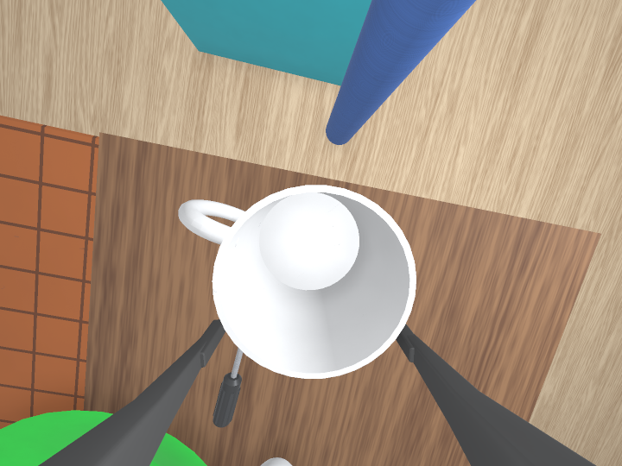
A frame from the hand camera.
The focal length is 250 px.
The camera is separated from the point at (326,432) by 24.4cm.
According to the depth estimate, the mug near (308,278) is 21.3cm from the camera.
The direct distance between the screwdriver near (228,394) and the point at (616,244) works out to 138.4cm.
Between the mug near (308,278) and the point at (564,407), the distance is 148.6cm.
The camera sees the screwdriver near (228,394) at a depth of 21.5cm.
